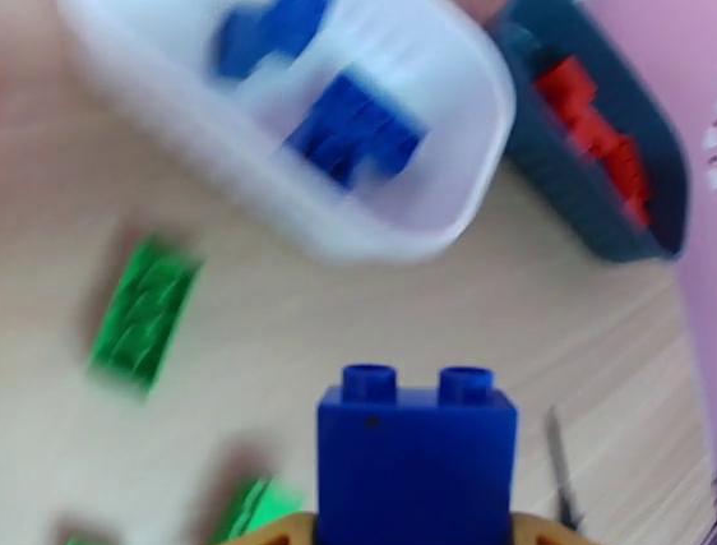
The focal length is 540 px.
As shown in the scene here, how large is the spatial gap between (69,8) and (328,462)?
288mm

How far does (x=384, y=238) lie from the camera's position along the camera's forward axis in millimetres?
235

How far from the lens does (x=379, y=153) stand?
0.290 metres

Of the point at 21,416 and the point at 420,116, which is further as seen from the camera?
the point at 420,116

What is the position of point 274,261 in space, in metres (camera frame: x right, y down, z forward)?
(-0.043, -0.006, 0.276)

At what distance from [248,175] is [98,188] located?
0.252ft

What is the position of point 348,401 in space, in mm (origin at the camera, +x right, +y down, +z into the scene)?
(-2, 20, 81)

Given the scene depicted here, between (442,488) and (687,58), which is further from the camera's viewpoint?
(687,58)

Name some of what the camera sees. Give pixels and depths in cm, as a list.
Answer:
- white bin [315, 227]: 25.6 cm
- teal bin [558, 176]: 35.6 cm
- blue brick [419, 476]: 7.8 cm
- wooden table [431, 324]: 31.8 cm

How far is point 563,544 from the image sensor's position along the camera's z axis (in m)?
0.074

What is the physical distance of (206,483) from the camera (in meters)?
0.233

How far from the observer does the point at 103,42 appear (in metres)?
0.196

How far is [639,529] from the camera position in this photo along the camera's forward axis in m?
0.383

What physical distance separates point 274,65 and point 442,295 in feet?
0.563

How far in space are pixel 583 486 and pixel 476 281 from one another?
18.2 cm

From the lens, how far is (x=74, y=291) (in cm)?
22.1

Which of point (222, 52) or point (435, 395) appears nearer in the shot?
point (435, 395)

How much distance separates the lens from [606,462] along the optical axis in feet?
1.230
